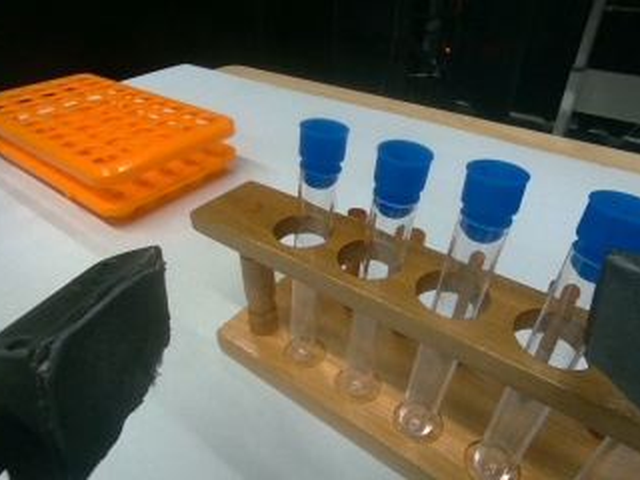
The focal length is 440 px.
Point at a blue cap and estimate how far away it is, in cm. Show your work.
Location: (325, 133)
Edges: (324, 119), (324, 187)
Size in pixels = 187 - 119 = 68 px
Actual size ≈ 2.2 cm
Distance from the camera = focal length * actual size / size in pixels = 440 * 2.2 / 68 = 14.2 cm
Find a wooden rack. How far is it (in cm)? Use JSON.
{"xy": [245, 219], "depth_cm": 16.9}
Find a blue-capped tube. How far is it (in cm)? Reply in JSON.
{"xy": [495, 181], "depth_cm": 11.0}
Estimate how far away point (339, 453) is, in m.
0.181
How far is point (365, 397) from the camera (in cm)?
18.1
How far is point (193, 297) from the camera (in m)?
0.257
